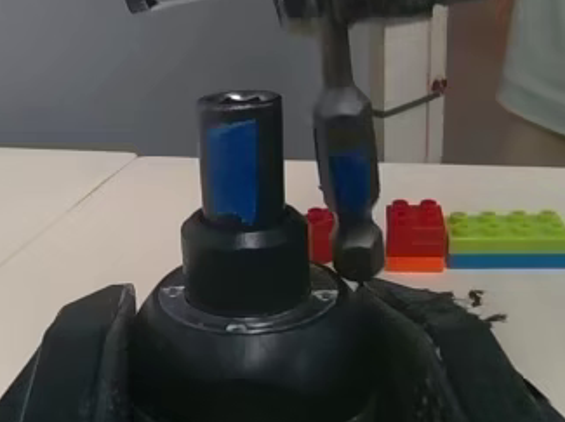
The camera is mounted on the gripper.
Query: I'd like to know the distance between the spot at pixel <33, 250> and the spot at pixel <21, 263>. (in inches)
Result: approx 0.7 in
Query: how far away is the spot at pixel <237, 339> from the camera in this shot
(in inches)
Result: I'd say 3.2 in.
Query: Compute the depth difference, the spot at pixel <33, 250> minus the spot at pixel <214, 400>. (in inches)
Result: 15.4 in more distance.
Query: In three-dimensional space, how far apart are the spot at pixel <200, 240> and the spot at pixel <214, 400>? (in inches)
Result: Approximately 0.7 in.
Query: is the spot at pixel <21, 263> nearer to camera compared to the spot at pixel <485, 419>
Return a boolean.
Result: false
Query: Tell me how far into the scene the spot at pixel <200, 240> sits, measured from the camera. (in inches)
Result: Depth: 3.3 in.
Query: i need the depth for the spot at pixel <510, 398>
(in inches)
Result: Estimated at 2.7 in.
